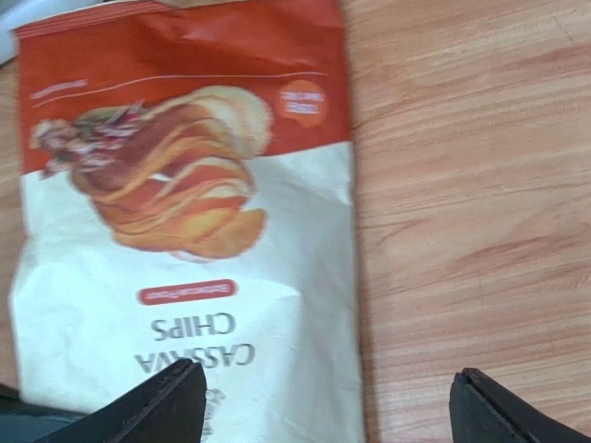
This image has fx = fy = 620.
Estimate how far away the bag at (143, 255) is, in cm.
34.1
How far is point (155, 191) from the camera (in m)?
0.328
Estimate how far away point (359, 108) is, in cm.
34.6
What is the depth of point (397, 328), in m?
0.330
